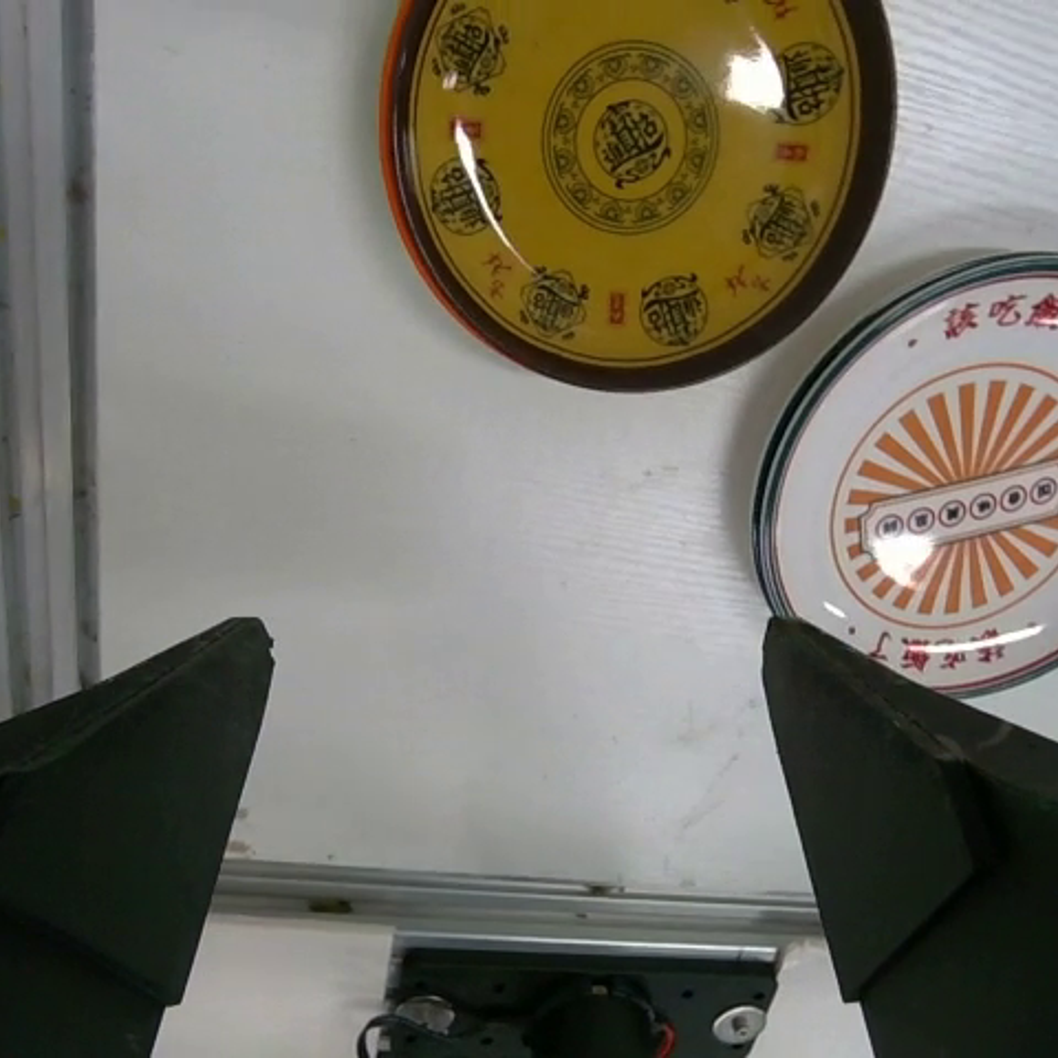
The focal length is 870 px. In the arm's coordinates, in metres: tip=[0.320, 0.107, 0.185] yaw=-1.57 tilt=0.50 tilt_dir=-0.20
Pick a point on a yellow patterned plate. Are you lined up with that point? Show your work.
Yellow patterned plate: at (638, 166)
Going straight down, the gripper lands at: (475, 397)
Error right in the picture ≈ 0.053 m
Error up in the picture ≈ 0.076 m
Picture right, in the arm's axes = (cos(yaw), sin(yaw)) = (cos(-1.57), sin(-1.57)) = (0.001, -1.000)
Picture up, in the arm's axes = (-sin(yaw), cos(yaw)) = (1.000, 0.001)
Move = error right × picture right + error up × picture up = 0.053 × (0.001, -1.000) + 0.076 × (1.000, 0.001) = (0.076, -0.053) m
Goal = tip + move = (0.320, 0.107) + (0.076, -0.053) = (0.396, 0.054) m
Distance to move = √(0.076² + (-0.053)²) = 0.093 m
Lined up (within 0.02 m)? 0.093 ≥ 0.02, so no
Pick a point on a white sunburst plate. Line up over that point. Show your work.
White sunburst plate: at (986, 508)
Going straight down, the gripper lands at: (475, 397)
Error right in the picture ≈ 0.198 m
Error up in the picture ≈ -0.048 m
Picture right, in the arm's axes = (cos(yaw), sin(yaw)) = (cos(-1.57), sin(-1.57)) = (0.001, -1.000)
Picture up, in the arm's axes = (-sin(yaw), cos(yaw)) = (1.000, 0.001)
Move = error right × picture right + error up × picture up = 0.198 × (0.001, -1.000) + (-0.048) × (1.000, 0.001) = (-0.048, -0.198) m
Goal = tip + move = (0.320, 0.107) + (-0.048, -0.198) = (0.272, -0.091) m
Distance to move = √((-0.048)² + (-0.198)²) = 0.204 m
Lined up already (within 0.02 m)? 0.204 ≥ 0.02, so no
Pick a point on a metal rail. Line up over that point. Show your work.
Metal rail: at (20, 331)
Going straight down, the gripper lands at: (475, 397)
Error right in the picture ≈ -0.161 m
Error up in the picture ≈ 0.025 m
Picture right, in the arm's axes = (cos(yaw), sin(yaw)) = (cos(-1.57), sin(-1.57)) = (0.001, -1.000)
Picture up, in the arm's axes = (-sin(yaw), cos(yaw)) = (1.000, 0.001)
Move = error right × picture right + error up × picture up = -0.161 × (0.001, -1.000) + 0.025 × (1.000, 0.001) = (0.025, 0.161) m
Goal = tip + move = (0.320, 0.107) + (0.025, 0.161) = (0.345, 0.268) m
Distance to move = √(0.025² + 0.161²) = 0.163 m
Lined up already (within 0.02 m)? 0.163 ≥ 0.02, so no
